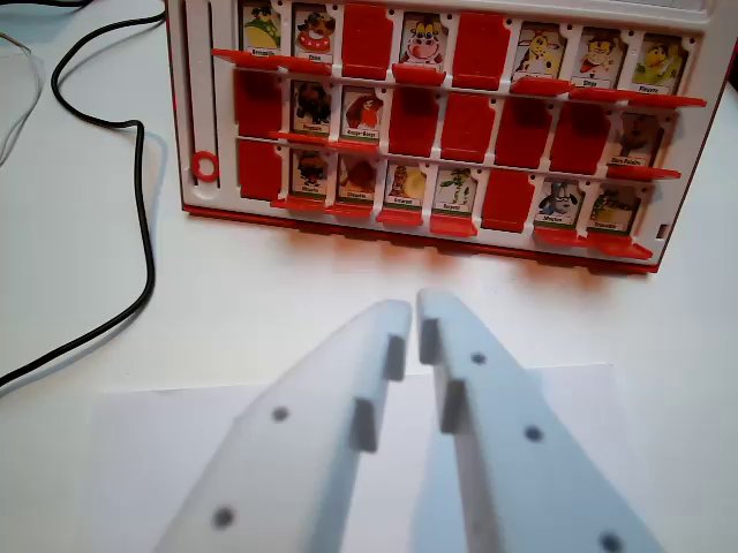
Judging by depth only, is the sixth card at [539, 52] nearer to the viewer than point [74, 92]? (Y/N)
Y
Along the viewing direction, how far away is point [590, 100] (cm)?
About 21.5 centimeters
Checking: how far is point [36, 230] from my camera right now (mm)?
About 273 millimeters
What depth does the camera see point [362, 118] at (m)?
About 0.243 meters
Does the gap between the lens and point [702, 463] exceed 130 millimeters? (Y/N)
Y
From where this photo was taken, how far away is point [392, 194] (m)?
About 0.259 meters
